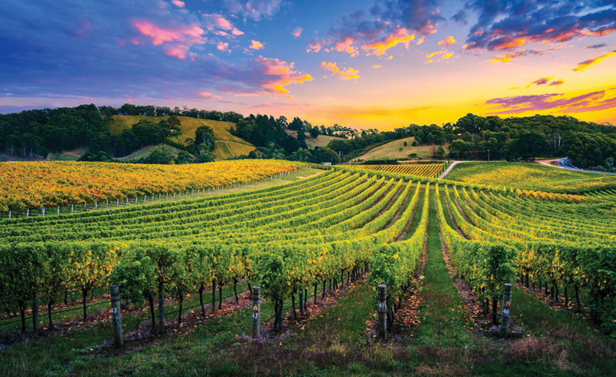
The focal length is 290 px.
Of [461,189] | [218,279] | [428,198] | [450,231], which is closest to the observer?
[218,279]

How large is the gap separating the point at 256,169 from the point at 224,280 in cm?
6456

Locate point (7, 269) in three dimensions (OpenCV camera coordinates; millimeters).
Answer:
(-11627, 3126, 11406)

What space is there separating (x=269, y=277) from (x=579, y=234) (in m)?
34.3

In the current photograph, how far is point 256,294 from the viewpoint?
10.2 metres

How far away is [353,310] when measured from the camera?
14633 mm

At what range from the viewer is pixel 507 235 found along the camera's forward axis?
31281mm

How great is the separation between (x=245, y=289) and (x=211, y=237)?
9884 mm

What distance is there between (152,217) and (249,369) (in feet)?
124

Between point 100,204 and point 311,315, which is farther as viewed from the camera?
point 100,204

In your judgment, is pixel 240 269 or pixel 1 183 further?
pixel 1 183

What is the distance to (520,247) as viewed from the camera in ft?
63.5

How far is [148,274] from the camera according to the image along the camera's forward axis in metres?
11.9

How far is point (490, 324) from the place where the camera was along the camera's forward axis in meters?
12.2

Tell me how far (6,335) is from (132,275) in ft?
15.6

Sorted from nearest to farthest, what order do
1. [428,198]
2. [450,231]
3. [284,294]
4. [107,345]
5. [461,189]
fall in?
[107,345]
[284,294]
[450,231]
[428,198]
[461,189]

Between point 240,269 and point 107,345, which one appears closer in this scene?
point 107,345

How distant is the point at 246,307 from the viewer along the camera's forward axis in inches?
635

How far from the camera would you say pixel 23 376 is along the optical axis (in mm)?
7176

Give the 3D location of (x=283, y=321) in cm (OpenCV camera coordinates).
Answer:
(-114, 623, 1388)

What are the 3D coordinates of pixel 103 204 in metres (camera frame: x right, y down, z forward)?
(-31.84, 2.52, 45.94)

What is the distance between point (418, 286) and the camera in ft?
63.6

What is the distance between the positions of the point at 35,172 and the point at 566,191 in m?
112
